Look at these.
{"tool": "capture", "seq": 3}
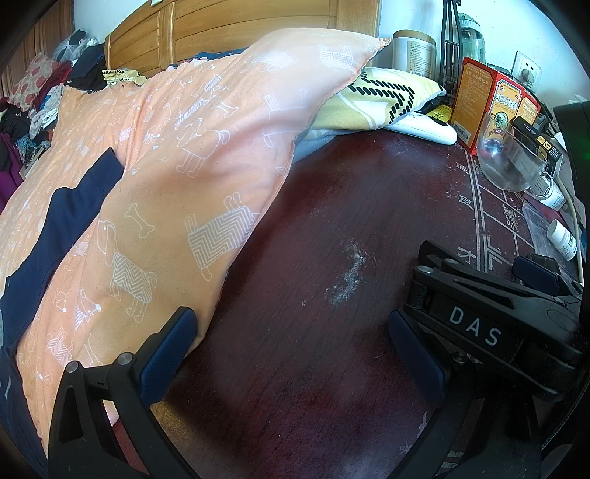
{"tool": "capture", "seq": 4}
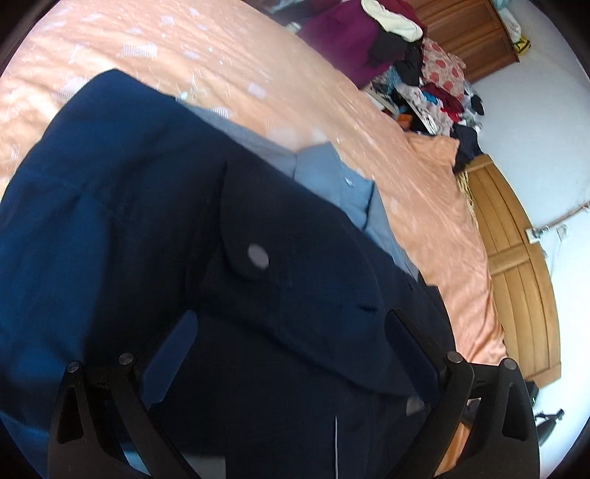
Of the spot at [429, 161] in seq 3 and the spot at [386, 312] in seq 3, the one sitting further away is the spot at [429, 161] in seq 3.
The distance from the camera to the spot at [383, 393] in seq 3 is 3.0 inches.
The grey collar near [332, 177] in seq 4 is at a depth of 10.1 inches.
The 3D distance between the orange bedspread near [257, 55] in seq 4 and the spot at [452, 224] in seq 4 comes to 33.0 inches.
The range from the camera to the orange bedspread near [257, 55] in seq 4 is 11.8 inches.
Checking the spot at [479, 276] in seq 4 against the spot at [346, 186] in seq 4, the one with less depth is the spot at [346, 186] in seq 4.
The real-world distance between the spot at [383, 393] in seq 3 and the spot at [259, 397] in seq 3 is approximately 2.0 inches.
